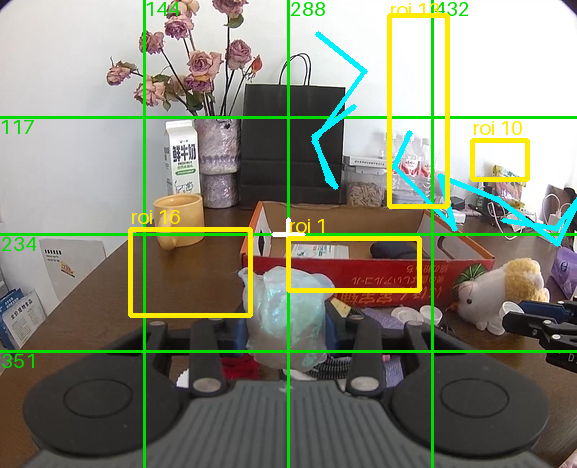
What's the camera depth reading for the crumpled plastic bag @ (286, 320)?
Roughly 4.7 inches
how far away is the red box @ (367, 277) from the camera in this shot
Roughly 11.1 inches
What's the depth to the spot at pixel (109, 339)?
Roughly 9.1 inches
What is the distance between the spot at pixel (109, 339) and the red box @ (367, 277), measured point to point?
Roughly 11.5 inches
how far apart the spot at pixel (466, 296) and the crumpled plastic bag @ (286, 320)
Roughly 10.1 inches
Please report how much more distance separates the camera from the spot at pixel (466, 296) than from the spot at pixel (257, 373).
Roughly 2.5 inches
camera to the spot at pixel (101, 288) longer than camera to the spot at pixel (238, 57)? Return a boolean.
False
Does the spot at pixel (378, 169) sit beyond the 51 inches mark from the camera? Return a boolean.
False
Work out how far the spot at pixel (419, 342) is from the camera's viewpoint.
Roughly 3.1 inches
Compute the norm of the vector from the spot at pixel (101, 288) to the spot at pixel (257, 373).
Roughly 10.7 inches
